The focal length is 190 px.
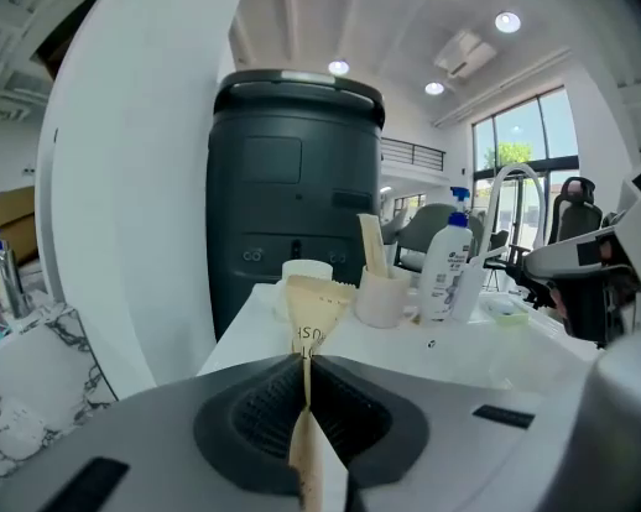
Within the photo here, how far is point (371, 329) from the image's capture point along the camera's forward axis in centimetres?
30.5

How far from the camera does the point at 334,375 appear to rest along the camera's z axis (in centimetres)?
7.9

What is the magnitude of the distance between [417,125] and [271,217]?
6.911m

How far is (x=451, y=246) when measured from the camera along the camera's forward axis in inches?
11.75

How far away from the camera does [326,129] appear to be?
0.441 metres

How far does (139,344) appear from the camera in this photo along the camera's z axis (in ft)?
0.604

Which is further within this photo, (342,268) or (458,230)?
(342,268)

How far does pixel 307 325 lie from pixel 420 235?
3.491ft

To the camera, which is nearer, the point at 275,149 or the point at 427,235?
the point at 275,149

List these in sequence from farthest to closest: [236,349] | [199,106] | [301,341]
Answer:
1. [199,106]
2. [236,349]
3. [301,341]

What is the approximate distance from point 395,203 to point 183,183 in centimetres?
709.3

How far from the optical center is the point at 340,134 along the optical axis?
17.87 inches

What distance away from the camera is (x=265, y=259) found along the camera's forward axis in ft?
1.555

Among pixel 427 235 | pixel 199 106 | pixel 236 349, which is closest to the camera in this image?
pixel 236 349

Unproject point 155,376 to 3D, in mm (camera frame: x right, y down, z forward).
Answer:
(-263, 196, 200)

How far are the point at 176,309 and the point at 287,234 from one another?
12.12 inches

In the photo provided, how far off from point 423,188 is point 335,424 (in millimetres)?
7359

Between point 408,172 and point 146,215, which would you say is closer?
point 146,215

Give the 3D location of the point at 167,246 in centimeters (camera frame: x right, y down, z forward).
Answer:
(-25.9, -1.8, 25.8)

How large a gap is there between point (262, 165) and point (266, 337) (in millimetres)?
398

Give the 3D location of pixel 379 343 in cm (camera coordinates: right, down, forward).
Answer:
(10.0, 14.5, 29.0)

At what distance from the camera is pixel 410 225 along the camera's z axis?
3.421 ft

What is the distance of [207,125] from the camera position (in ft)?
1.060
